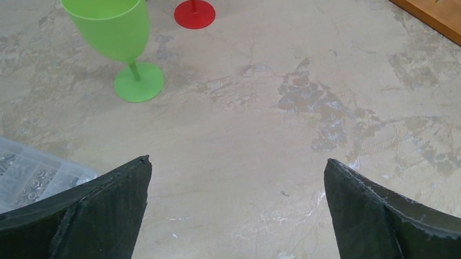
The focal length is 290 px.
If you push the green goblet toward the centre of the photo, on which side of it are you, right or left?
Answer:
left
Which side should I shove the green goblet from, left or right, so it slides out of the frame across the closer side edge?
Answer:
right
